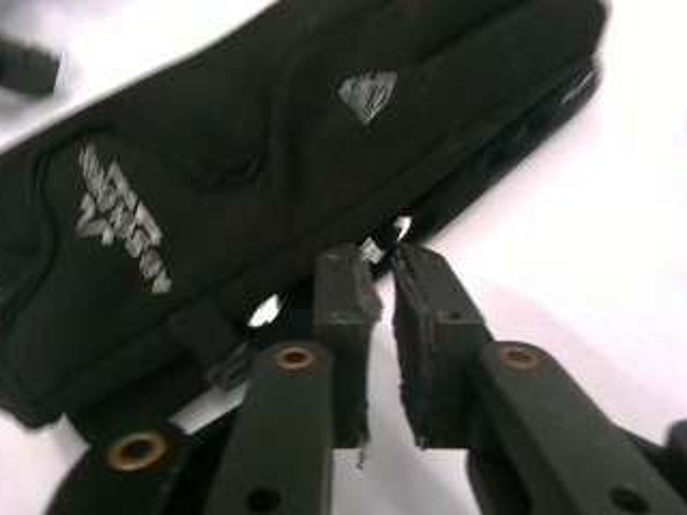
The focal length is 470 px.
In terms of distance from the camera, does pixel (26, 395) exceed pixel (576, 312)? no
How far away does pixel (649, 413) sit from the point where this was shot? approximately 0.115 metres
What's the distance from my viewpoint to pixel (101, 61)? approximately 0.212 metres
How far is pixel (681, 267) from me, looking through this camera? approximately 0.130 metres
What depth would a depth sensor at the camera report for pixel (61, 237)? approximately 0.132 metres
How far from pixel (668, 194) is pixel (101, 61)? approximately 0.232 metres
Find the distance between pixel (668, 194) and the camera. approximately 0.141 metres
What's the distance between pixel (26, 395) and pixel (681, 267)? approximately 0.172 metres
